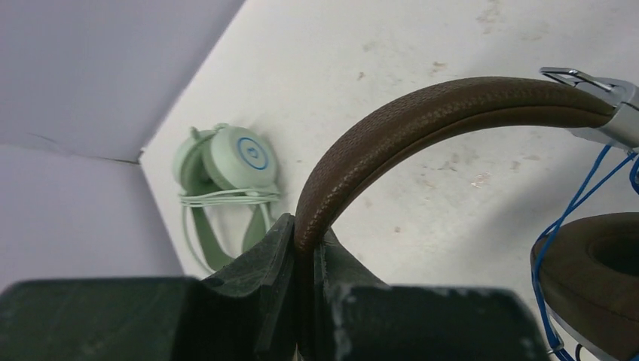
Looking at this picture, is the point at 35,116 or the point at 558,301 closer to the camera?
the point at 558,301

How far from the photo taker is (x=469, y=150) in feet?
1.106

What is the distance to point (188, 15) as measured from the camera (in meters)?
0.534

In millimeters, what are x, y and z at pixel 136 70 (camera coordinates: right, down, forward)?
(-316, -200, 563)

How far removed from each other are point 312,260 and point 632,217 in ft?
0.555

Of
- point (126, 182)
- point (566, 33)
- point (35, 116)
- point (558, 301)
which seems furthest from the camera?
point (126, 182)

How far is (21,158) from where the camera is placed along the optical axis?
0.558 metres

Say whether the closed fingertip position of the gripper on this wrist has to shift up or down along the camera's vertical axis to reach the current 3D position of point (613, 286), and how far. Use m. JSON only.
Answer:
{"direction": "down", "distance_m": 0.024}

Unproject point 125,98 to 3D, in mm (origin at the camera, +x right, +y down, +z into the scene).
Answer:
(-353, -159, 593)

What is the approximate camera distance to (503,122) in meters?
0.094

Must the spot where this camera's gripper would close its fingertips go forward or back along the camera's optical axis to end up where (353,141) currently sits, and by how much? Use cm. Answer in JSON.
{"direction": "back", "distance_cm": 5.1}

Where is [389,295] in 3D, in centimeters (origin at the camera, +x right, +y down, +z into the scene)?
(0.7, 1.1, 3.3)

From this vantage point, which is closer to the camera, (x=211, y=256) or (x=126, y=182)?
(x=211, y=256)

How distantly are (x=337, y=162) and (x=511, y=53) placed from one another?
0.319 meters

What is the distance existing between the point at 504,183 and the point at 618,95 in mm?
236

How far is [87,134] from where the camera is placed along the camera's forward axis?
61.3 cm

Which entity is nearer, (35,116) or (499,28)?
(499,28)

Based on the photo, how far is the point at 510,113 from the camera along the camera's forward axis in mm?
92

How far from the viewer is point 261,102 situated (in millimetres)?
511

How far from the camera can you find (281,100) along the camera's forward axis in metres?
0.488

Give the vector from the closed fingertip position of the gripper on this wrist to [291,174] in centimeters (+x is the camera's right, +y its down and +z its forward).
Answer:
(-3.1, -3.2, 31.6)

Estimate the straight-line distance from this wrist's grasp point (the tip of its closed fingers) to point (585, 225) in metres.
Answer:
0.142

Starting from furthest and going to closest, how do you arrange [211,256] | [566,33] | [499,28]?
[211,256]
[499,28]
[566,33]

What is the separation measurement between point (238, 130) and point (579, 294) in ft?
1.288

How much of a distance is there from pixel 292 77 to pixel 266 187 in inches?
6.74

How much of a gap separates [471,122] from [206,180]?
0.434m

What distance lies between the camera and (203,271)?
554mm
